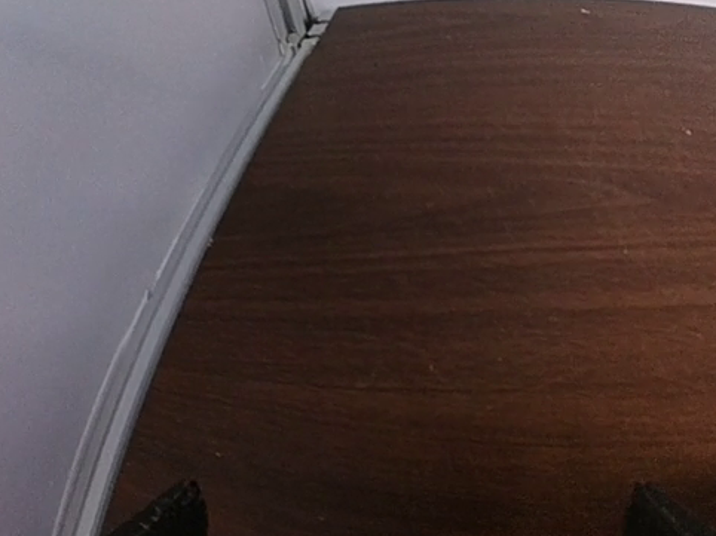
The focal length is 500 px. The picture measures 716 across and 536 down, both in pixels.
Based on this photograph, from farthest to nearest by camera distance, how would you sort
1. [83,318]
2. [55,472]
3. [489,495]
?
[83,318]
[55,472]
[489,495]

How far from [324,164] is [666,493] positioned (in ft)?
0.68

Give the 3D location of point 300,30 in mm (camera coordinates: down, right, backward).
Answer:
(-215, -56, -420)

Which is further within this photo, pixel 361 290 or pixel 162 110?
pixel 162 110

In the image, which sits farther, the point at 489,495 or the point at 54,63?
the point at 54,63

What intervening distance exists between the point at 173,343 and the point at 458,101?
19.1 centimetres

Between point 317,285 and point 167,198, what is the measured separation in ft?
0.47

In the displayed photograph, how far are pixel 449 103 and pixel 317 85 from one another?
91 millimetres

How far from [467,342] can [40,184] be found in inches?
7.75

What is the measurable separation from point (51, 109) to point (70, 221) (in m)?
0.06

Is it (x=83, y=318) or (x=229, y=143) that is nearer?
(x=83, y=318)

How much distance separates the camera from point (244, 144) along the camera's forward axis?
0.945 ft

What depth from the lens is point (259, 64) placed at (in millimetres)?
385

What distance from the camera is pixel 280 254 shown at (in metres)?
0.21

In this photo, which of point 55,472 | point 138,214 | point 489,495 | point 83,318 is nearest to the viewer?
point 489,495

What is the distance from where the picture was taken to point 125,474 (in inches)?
6.40

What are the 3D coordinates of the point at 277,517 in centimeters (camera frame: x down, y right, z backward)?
(7.8, -2.7, -14.4)

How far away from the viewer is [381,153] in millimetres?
244

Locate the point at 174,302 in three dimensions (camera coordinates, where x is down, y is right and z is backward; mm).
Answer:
(15, -83, -215)

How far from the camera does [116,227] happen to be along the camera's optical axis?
9.75 inches

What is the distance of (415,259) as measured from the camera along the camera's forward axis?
0.20 meters

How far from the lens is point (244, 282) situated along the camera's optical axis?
0.686 feet

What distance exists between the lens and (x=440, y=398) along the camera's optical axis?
15.8 cm
